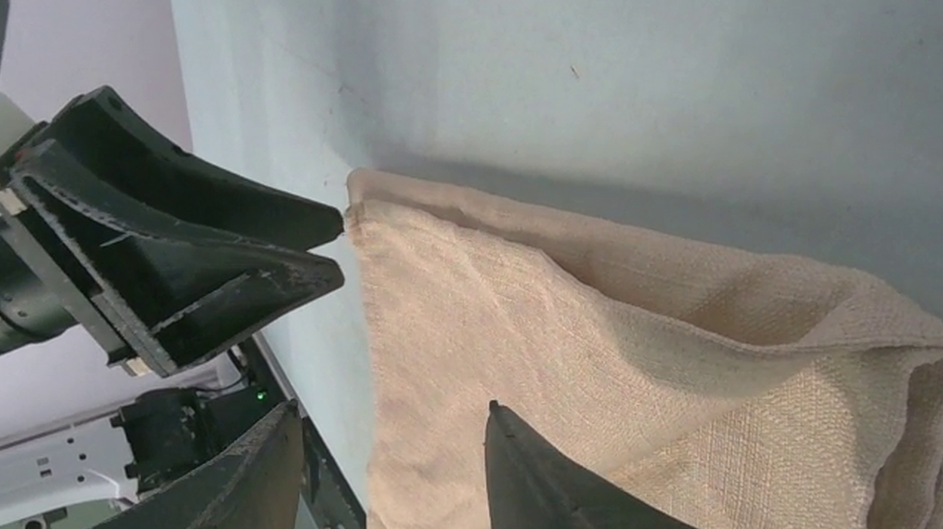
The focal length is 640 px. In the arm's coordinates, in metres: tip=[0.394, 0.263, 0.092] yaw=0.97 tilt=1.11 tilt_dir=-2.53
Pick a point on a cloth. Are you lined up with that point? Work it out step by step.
Cloth: pixel (733, 375)
Spot straight below the gripper: (599, 341)
Error right in the picture ≈ 0.039 m
Error up in the picture ≈ 0.014 m, ignoring height (the point only appears below the landing spot because of the viewpoint)
Picture right, in the arm's axes = (cos(yaw), sin(yaw)) = (cos(0.97), sin(0.97)) = (0.565, 0.825)
Picture up, in the arm's axes = (-sin(yaw), cos(yaw)) = (-0.825, 0.565)
Move = error right × picture right + error up × picture up = 0.039 × (0.565, 0.825) + 0.014 × (-0.825, 0.565) = (0.010, 0.040) m
New position = tip + move = (0.394, 0.263) + (0.010, 0.040) = (0.404, 0.303) m
Distance to move = √(0.010² + 0.040²) = 0.041 m
Lined up (within 0.02 m)? 0.041 ≥ 0.02, so no
